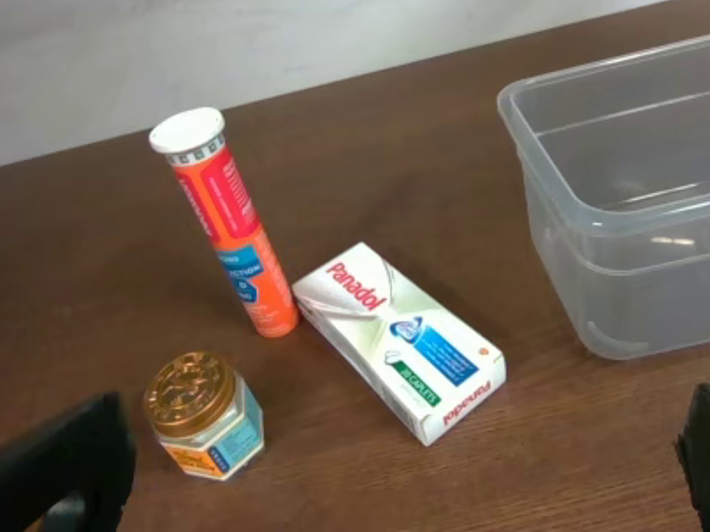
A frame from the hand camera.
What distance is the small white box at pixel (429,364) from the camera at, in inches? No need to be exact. 11 in
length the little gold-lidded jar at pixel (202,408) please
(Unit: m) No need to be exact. 0.06 m
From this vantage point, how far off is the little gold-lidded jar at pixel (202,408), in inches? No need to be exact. 10 in
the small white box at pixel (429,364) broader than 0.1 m No
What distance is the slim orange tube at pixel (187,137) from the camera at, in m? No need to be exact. 0.25 m
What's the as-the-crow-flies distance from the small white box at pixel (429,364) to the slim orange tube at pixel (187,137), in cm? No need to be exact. 15 cm
